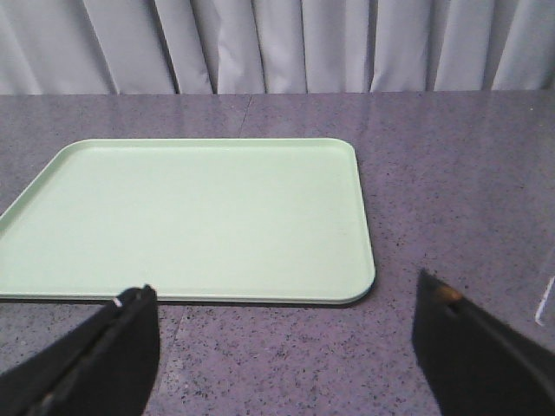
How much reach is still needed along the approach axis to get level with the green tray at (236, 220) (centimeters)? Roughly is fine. Around 31 centimeters.
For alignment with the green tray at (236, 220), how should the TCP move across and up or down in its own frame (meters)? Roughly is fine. 0.05 meters to the left / 0.11 meters down.
